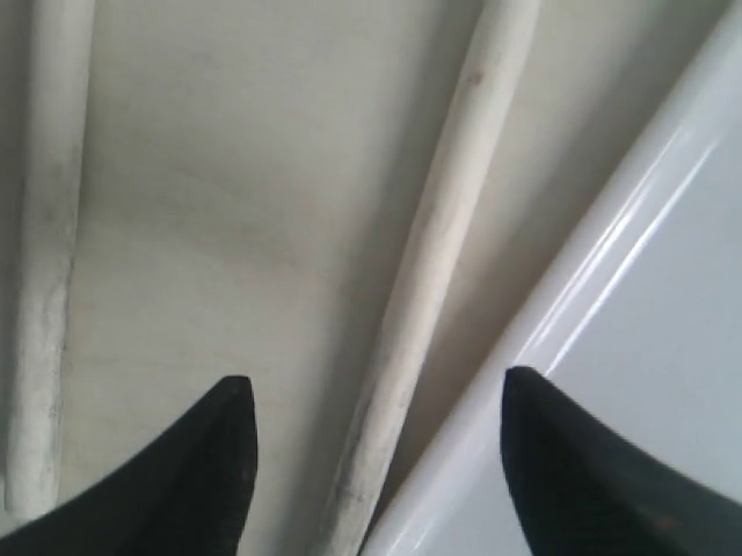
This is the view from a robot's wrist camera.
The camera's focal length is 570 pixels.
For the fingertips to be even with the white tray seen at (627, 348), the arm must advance 38 millimetres.
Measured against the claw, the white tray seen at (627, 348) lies right.
